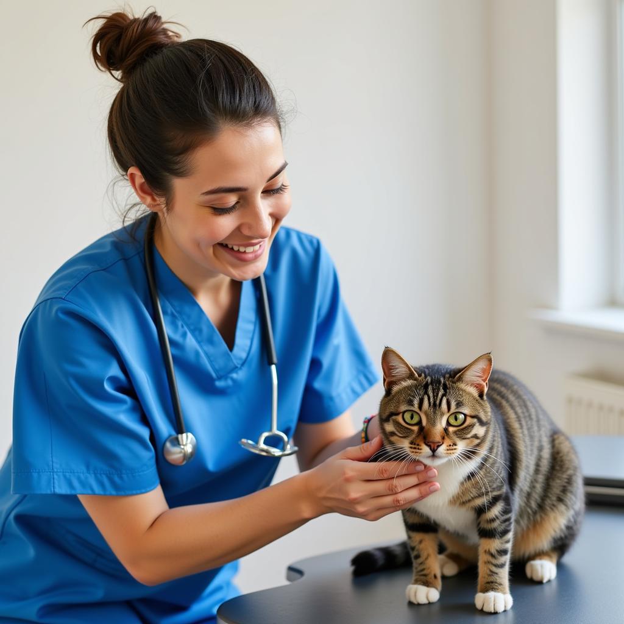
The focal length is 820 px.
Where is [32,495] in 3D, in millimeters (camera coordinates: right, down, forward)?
(-440, 290, 1291)

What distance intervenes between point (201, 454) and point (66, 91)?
1226 millimetres

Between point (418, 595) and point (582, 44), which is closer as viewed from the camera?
point (418, 595)

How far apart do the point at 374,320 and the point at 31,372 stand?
5.22 feet

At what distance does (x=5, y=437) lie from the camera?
2.19 meters

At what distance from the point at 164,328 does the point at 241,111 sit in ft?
1.18

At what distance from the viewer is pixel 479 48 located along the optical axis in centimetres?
272

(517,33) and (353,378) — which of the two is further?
(517,33)

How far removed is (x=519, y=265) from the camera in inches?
107

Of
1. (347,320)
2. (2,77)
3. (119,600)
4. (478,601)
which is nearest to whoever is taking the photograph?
(478,601)

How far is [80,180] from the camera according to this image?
2189mm

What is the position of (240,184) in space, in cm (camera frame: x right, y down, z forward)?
(-11, -19, 120)

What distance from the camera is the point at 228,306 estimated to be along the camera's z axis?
1.47 metres

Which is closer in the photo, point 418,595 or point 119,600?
point 418,595

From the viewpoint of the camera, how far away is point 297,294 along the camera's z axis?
4.88 ft

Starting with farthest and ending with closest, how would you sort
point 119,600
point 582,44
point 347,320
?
point 582,44
point 347,320
point 119,600

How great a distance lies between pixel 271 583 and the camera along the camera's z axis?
8.70 ft

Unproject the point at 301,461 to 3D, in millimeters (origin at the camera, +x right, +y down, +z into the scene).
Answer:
(-21, 295, 1613)

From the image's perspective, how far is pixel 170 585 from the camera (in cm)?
134

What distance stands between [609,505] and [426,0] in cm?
179

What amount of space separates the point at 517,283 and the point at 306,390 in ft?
4.70

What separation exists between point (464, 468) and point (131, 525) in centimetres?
49

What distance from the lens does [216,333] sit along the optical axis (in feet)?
4.54
